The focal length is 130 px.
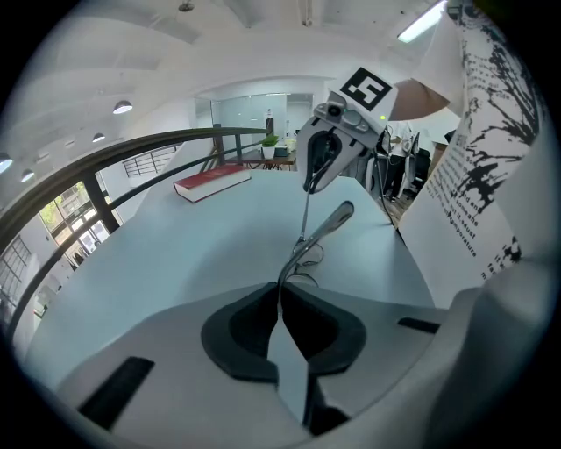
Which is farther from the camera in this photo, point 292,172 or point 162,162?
point 162,162

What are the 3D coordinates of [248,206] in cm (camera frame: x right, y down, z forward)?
(-9.2, -4.0, 37.8)

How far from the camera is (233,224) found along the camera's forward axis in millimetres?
309

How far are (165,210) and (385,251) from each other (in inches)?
24.80

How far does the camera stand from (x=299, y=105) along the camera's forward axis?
12.559 ft

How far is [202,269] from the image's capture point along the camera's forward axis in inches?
7.99

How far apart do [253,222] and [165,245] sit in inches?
8.49

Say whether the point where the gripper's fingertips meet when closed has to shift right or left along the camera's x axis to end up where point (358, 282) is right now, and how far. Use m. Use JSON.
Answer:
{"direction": "right", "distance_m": 0.119}

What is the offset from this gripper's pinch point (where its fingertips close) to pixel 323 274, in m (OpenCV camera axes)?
(0.061, 0.035, 0.089)

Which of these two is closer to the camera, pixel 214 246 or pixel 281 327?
pixel 281 327

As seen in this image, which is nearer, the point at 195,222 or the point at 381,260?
the point at 381,260

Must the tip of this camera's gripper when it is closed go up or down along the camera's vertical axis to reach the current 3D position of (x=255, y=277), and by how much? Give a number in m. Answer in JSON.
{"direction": "down", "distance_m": 0.037}

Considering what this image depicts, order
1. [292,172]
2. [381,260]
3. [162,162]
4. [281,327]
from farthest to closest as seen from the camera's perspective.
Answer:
[162,162] → [292,172] → [381,260] → [281,327]

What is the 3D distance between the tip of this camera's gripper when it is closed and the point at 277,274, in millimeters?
99

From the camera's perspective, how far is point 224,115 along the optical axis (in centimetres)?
396.9

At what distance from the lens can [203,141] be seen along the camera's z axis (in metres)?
2.77

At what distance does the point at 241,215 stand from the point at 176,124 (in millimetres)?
4938

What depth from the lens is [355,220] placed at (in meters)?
0.32

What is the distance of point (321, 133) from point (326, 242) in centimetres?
19.8

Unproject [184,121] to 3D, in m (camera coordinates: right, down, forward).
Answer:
(-2.914, -3.017, 2.936)

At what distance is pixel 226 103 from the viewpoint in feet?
12.12

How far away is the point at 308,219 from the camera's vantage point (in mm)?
324

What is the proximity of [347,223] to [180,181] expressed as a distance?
590 mm

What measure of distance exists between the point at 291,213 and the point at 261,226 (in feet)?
0.30

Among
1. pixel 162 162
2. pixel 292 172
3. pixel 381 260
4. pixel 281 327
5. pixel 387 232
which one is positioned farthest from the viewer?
pixel 162 162

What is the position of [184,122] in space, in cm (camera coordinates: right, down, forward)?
(-291.7, -299.3, 294.9)

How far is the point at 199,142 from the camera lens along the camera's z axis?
2.69 metres
